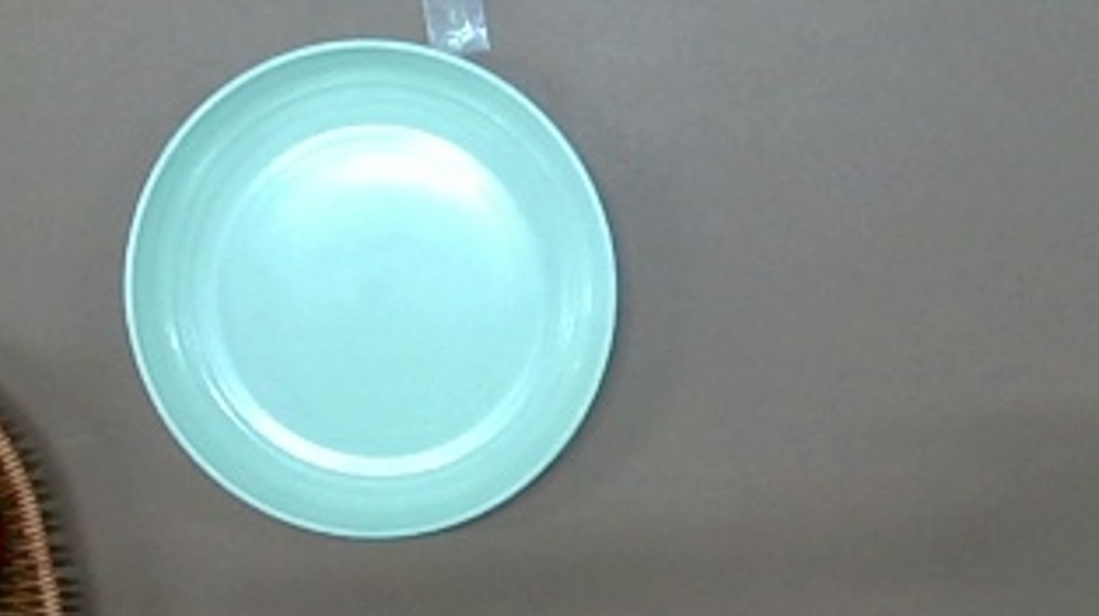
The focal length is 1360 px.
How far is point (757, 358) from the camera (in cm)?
55.7
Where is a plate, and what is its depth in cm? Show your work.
Location: (369, 288)
Edge pixels: (372, 43), (372, 537)
Apparent size = 537 - 43 = 494 px
Physical size ≈ 19.7 cm
Depth = focal length * physical size / apparent size = 1360 * 19.7 / 494 = 54.2 cm
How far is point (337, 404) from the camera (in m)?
0.56
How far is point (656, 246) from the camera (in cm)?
55.2
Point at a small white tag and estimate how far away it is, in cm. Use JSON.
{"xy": [449, 15], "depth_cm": 54.2}
